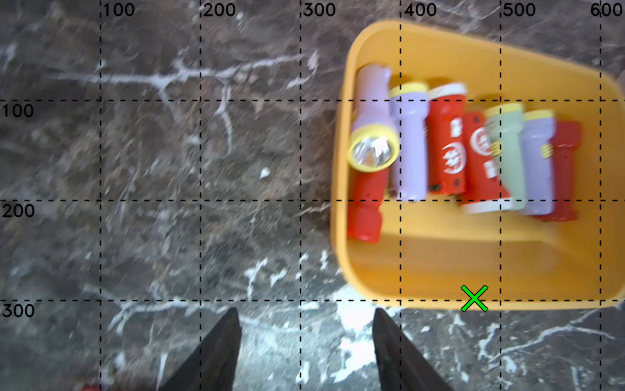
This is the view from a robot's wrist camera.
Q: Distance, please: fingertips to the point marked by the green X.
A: 20.4 centimetres
